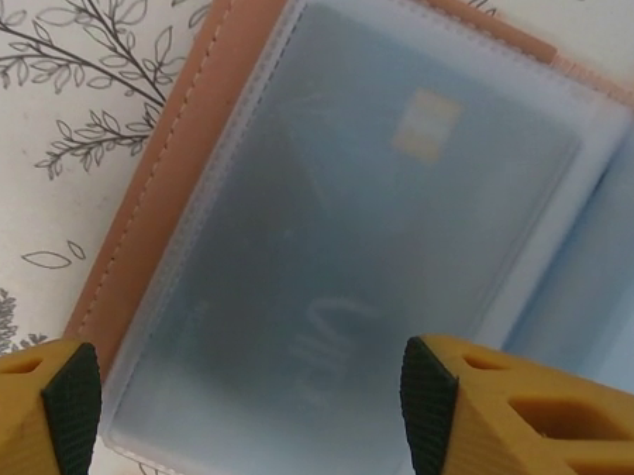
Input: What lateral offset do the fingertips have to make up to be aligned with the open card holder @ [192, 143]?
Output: Maybe 1.1 cm left.
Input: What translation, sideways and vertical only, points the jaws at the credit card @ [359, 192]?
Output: Move 1.9 cm right and 2.4 cm up.
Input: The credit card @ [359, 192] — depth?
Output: Its depth is about 9.7 cm.
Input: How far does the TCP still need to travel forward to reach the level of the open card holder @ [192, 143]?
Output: Something like 2.5 cm.
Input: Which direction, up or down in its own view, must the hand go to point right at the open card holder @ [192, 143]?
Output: Head up to aim at the open card holder @ [192, 143].
